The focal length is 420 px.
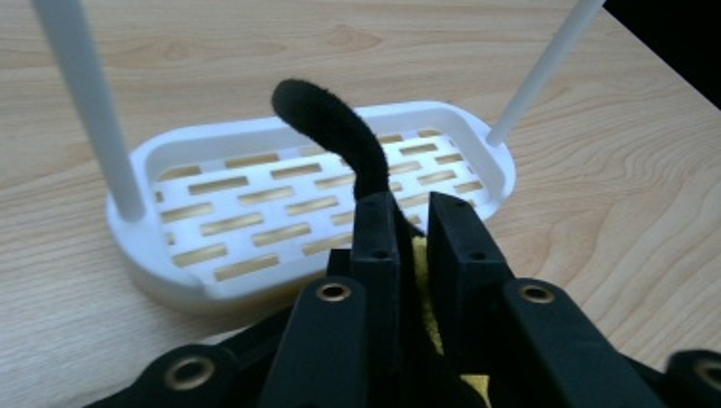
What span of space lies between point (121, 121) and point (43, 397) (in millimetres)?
110

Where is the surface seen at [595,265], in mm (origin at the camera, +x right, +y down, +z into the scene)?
(119, 31, 207)

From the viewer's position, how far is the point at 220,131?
15.8 centimetres

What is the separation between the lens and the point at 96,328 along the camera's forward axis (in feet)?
0.43

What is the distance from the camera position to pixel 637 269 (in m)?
0.21

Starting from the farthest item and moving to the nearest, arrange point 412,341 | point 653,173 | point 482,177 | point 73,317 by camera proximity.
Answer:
1. point 653,173
2. point 482,177
3. point 73,317
4. point 412,341

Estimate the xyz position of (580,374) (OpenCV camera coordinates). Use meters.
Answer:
(0.027, 0.021, 0.051)

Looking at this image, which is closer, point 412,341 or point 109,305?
point 412,341

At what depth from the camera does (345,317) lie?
63 mm

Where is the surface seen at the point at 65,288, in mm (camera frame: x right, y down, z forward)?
(-96, 28, 137)

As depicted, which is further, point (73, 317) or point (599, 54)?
point (599, 54)

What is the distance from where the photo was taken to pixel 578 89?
1.008ft

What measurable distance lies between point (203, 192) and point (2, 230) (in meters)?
0.07

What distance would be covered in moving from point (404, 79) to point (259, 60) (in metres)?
0.09

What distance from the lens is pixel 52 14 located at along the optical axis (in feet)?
0.24

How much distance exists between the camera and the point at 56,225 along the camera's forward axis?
5.81 inches

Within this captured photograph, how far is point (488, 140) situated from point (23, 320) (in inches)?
7.49

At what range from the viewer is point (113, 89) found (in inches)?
7.44

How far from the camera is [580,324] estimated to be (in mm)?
60

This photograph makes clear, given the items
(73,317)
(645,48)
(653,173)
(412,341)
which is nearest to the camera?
(412,341)

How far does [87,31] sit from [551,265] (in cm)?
19.8

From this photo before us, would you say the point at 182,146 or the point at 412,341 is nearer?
the point at 412,341

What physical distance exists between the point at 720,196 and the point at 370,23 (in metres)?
0.27
